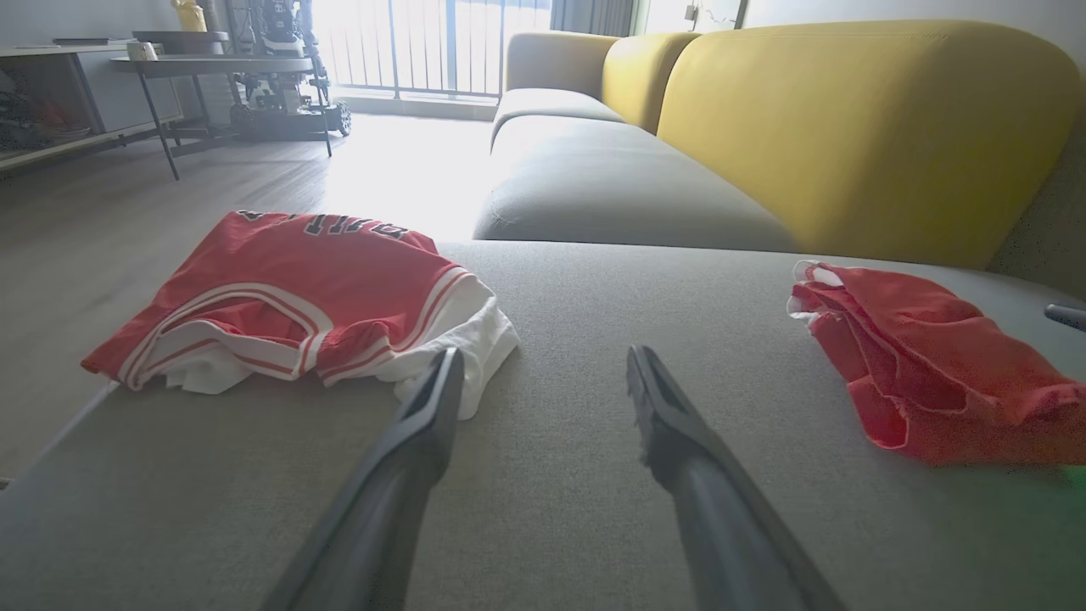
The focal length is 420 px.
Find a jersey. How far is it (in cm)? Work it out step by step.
Pixel: (326, 294)
Endpoints: (155, 296), (511, 325)
Apparent span = √((511 - 155)² + (325 - 296)²) = 357 px
Physical span ≈ 27.0 cm
Distance from the camera = focal length · physical span / apparent span = 420 · 27.0 / 357 = 31.8 cm
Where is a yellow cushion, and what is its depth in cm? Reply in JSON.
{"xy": [884, 126], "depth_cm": 60.5}
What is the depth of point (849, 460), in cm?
24.4
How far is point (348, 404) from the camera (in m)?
0.256
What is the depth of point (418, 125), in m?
3.223
